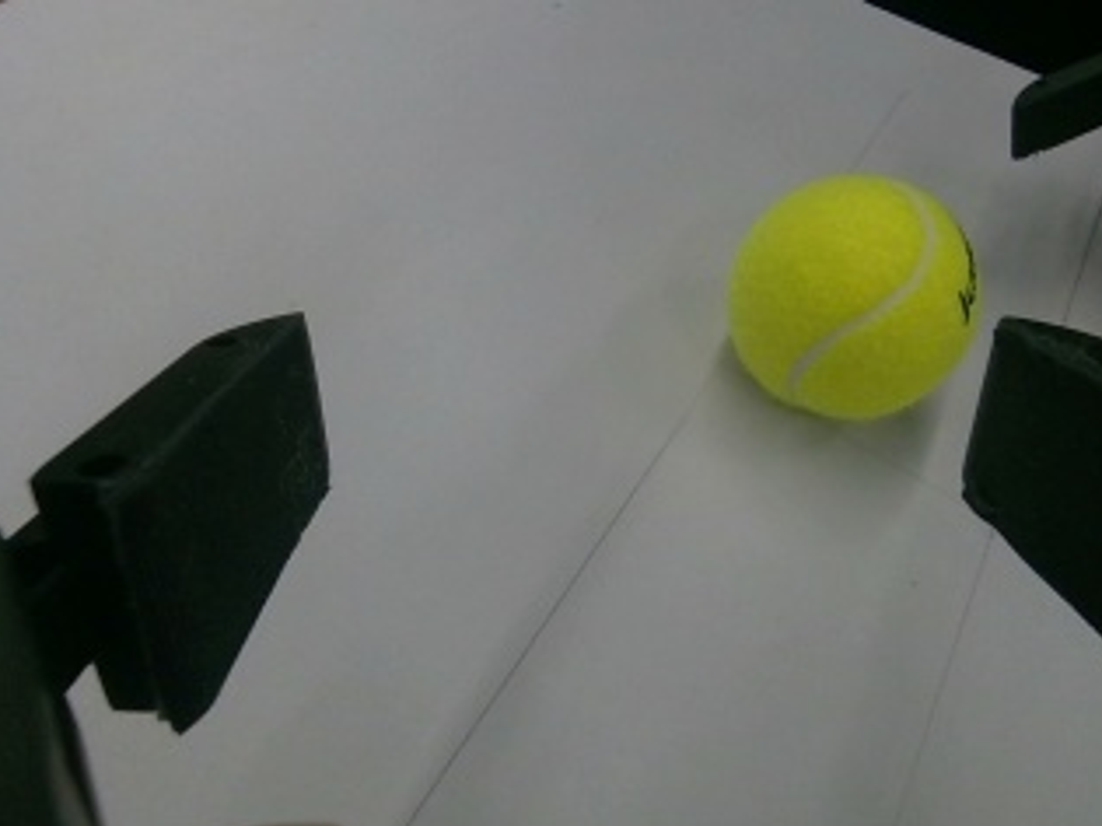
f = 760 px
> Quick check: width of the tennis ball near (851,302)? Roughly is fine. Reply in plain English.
Best guess: 6 centimeters.
